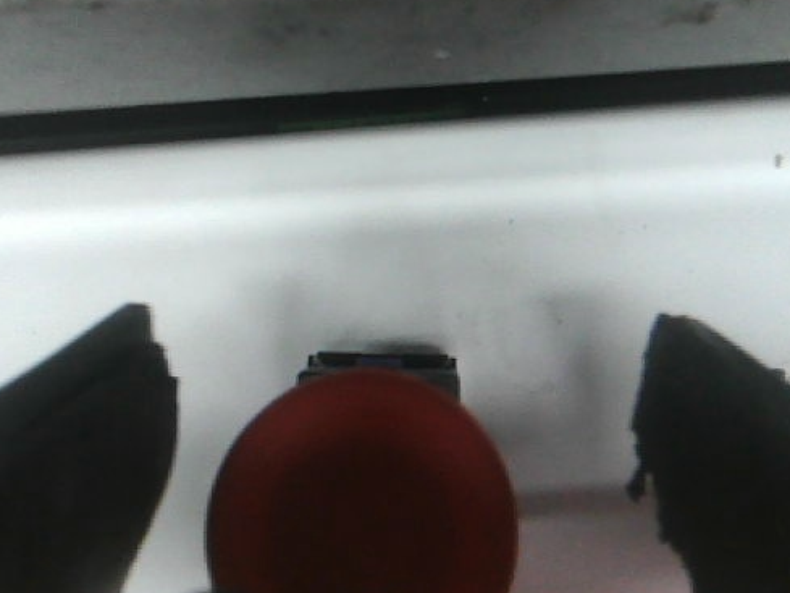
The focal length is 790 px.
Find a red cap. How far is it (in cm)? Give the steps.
Position in the image: (362, 503)
Endpoints: (217, 478), (508, 478)
Apparent size = 508 - 217 = 291 px
True size ≈ 3.7 cm
Depth = focal length * true size / apparent size = 790 * 3.7 / 291 = 10.0 cm
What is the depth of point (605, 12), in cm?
10.0
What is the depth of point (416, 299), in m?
0.174
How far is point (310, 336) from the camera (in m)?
0.172
